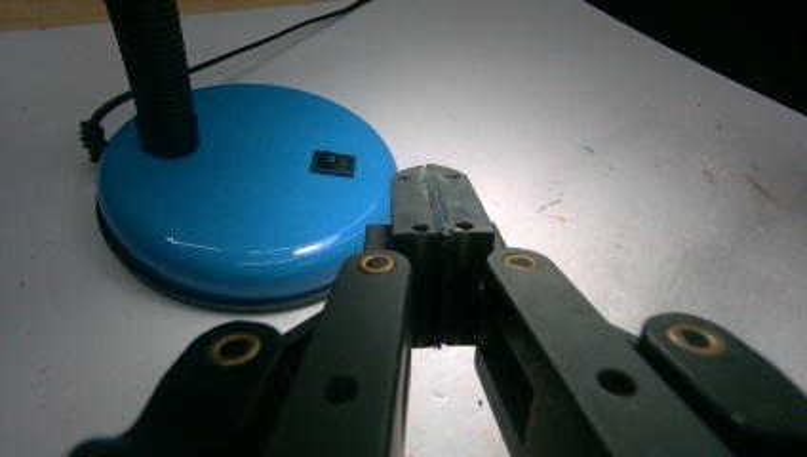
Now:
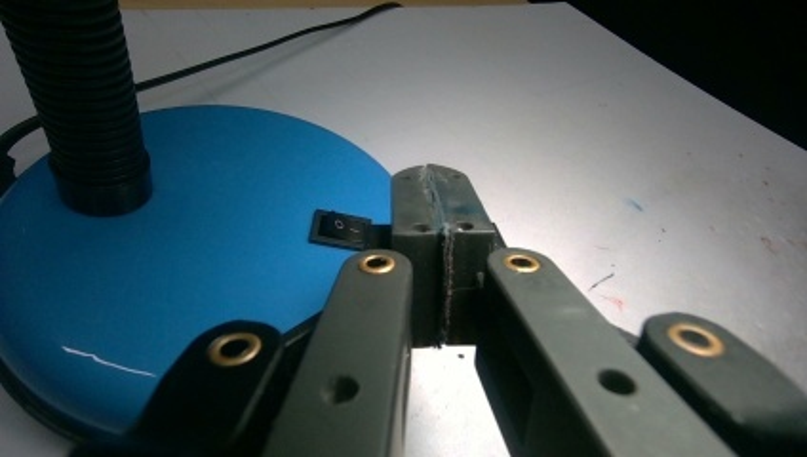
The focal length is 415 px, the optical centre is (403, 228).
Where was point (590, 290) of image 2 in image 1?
[539, 211]
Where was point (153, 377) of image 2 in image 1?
[213, 249]
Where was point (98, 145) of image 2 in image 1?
[167, 105]
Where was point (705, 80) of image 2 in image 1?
[679, 41]
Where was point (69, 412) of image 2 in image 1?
[164, 272]
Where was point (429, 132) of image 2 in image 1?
[408, 98]
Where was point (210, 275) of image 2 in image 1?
[243, 192]
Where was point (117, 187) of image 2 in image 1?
[178, 136]
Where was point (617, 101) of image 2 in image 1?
[585, 65]
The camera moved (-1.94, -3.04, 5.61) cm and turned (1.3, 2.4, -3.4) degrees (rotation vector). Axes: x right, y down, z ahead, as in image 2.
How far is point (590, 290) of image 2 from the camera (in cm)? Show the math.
In image 1: (539, 211)
Lens distortion: small
With the camera's turn undone = (539, 211) rotated by (-1.3, -2.4, 3.4) degrees = (520, 228)
Disparity in x = 520 - 590 = -70 px
Pixels from centre = 520 - 403 = 117 px
Depth = (focal length · move right - pixels from centre · move ahead) / disparity = (415 · (-1.94) - 117 · 5.61) / (-70) = (-805.1 - 656.37) / (-70) = -1461.47 / (-70) = 20.9 cm
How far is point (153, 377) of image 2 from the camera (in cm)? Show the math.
In image 1: (213, 249)
Lens distortion: small
With the camera's turn undone = (213, 249) rotated by (-1.3, -2.4, 3.4) degrees = (190, 247)
Disparity in y = 247 - 377 = -130 px
Pixels from centre = 247 - 228 = 19 px
Depth = (focal length · move down - pixels from centre · move ahead) / disparity = (415 · (-3.04) - 19 · 5.61) / (-130) = (-1261.6 - 106.59) / (-130) = -1368.19 / (-130) = 10.5 cm
